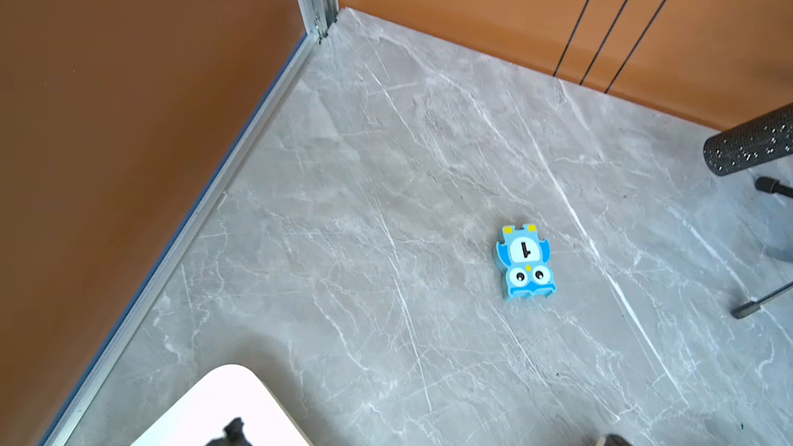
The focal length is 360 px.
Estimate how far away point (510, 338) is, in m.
0.341
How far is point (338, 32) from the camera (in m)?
0.471
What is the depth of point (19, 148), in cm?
24.7
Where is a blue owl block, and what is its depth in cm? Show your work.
Location: (522, 252)
Opposite edges: (517, 228), (529, 297)
Size in the image = √((529 − 517)² + (297 − 228)²) = 70 px
Physical size ≈ 6.6 cm
Distance from the camera = focal length × physical size / size in the image = 360 × 6.6 / 70 = 33.9 cm
